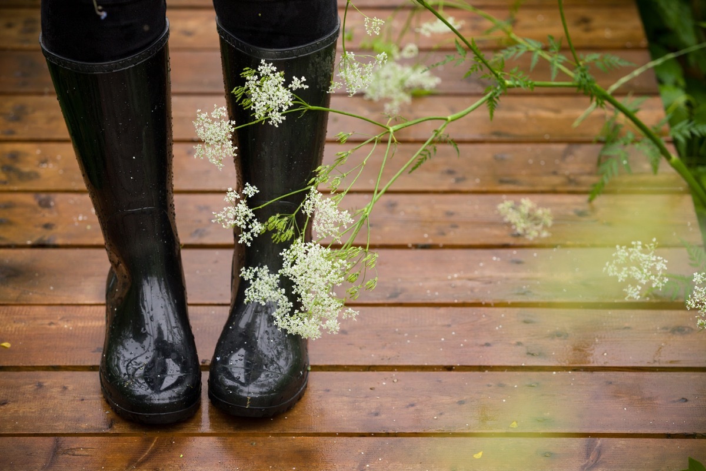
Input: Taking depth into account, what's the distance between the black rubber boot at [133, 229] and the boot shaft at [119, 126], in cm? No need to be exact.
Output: about 12 centimeters
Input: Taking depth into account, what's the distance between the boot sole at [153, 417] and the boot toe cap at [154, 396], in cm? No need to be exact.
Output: about 2 centimeters
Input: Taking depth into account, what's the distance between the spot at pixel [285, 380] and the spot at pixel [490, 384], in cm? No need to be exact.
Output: about 23 centimeters
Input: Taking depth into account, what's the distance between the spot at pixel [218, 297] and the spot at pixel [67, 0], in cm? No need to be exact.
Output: about 43 centimeters
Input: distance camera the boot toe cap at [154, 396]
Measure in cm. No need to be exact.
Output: about 109 centimeters
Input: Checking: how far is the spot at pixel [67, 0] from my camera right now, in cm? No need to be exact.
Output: about 98 centimeters
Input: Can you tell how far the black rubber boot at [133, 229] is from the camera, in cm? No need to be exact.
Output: about 110 centimeters
